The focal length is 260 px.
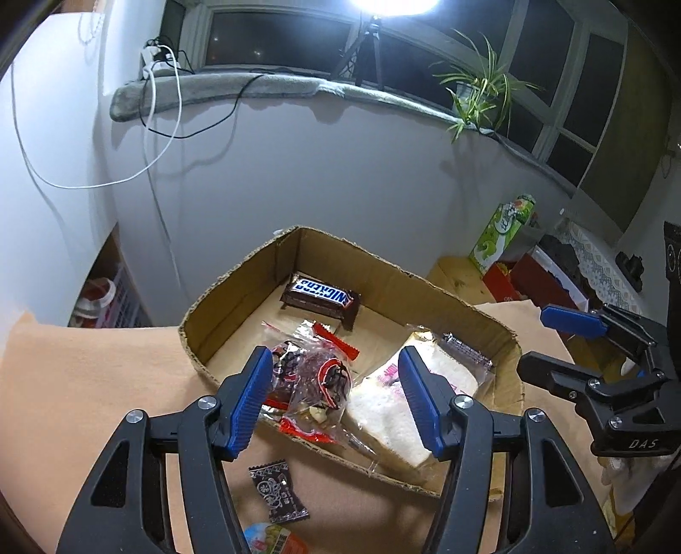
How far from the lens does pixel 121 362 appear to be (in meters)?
0.17

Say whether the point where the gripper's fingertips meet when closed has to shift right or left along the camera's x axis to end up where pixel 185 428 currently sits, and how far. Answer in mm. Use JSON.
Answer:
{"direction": "left", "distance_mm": 45}

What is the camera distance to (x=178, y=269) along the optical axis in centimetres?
62.4

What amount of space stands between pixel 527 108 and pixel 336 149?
5.457ft

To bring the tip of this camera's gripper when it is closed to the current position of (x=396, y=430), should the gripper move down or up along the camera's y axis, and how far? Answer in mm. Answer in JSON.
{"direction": "down", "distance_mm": 67}

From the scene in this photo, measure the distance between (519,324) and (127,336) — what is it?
492 mm

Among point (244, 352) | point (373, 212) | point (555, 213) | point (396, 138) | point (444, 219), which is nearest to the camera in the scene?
point (244, 352)

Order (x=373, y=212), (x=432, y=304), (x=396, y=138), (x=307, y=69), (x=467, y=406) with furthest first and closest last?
(x=307, y=69)
(x=373, y=212)
(x=396, y=138)
(x=432, y=304)
(x=467, y=406)

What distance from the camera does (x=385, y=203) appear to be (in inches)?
25.00

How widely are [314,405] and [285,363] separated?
4.0 centimetres

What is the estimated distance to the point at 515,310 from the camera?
1.103 ft

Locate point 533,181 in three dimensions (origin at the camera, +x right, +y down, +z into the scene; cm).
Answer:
(67.9, -34.9, 65.9)

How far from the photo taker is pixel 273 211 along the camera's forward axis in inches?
22.81

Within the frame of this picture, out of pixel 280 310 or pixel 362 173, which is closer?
pixel 280 310

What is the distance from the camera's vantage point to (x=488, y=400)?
202mm

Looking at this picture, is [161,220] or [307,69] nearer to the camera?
[161,220]

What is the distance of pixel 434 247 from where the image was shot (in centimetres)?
80.2

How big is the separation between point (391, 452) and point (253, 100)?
551 millimetres

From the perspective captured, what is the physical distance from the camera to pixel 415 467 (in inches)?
5.40

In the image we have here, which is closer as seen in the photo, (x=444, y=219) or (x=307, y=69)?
(x=444, y=219)

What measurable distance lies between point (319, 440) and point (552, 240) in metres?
1.16

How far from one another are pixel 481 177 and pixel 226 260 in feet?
2.46

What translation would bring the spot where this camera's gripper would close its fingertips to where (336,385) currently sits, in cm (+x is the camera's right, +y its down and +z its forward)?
(0.0, 2.8, 2.3)

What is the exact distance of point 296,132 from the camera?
0.46 metres

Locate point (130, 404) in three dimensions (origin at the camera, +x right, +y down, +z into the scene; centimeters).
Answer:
(-17.0, 10.0, 14.9)

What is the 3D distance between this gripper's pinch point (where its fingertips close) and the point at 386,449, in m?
0.09

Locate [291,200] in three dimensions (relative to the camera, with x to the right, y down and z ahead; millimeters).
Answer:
(-101, -188, 571)
